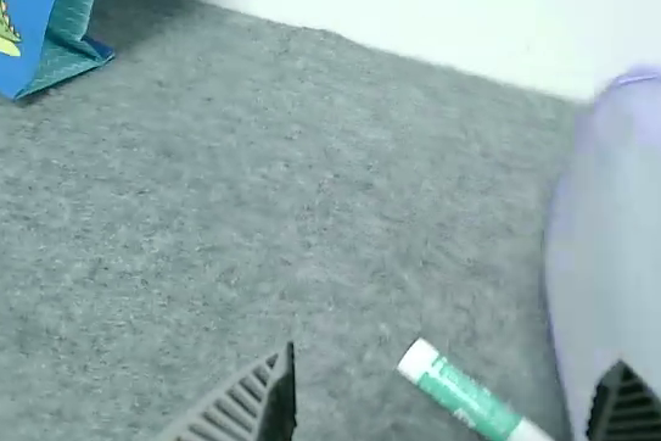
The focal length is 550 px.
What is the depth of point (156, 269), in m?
0.30
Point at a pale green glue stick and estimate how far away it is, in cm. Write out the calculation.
Location: (517, 440)
Endpoints: (467, 424), (491, 393)
Span in pixels = sqrt((491 - 467)**2 + (424 - 393)**2) = 39 px
Real span ~ 1.9 cm
Distance = focal length * real span / span in pixels = 550 * 1.9 / 39 = 26.8 cm
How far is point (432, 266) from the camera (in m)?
0.33
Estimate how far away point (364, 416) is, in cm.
26.6
